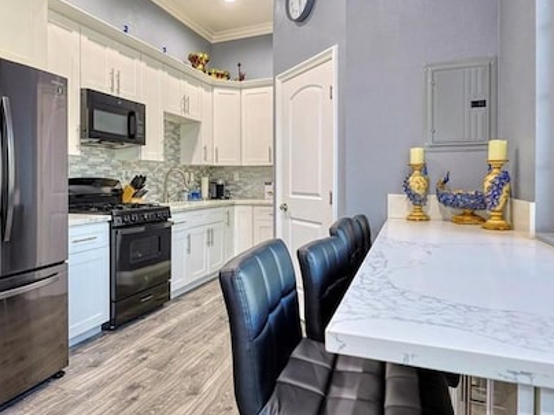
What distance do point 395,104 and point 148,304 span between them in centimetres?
244

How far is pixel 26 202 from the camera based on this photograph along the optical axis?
1.95 meters

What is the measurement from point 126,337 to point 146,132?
1883 mm

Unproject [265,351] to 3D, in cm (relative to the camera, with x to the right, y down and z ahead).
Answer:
(-3, 36, 102)

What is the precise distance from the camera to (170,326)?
3150mm

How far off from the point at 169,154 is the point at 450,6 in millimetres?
3228

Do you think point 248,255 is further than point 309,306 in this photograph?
No

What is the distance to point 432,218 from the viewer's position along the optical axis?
2561mm

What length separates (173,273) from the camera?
376 cm

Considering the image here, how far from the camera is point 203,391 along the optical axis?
2.22 metres

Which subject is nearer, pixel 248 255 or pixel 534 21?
pixel 248 255

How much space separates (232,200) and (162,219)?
1498 mm

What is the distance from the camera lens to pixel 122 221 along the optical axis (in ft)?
9.63

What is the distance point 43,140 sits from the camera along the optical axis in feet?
6.75

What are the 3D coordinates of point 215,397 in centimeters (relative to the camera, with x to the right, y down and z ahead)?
(-33, 100, 216)

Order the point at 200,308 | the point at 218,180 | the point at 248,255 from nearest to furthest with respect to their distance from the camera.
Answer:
the point at 248,255 < the point at 200,308 < the point at 218,180

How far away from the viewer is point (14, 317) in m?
1.91

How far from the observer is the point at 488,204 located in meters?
2.11

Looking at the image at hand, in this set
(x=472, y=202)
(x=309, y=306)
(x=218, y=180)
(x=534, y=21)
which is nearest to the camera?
(x=309, y=306)

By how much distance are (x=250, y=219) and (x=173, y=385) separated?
278 centimetres

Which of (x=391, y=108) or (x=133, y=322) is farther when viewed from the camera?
(x=133, y=322)

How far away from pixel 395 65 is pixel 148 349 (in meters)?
2.47

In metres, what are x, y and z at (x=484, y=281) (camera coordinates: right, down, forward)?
(0.51, 0.18, 1.07)
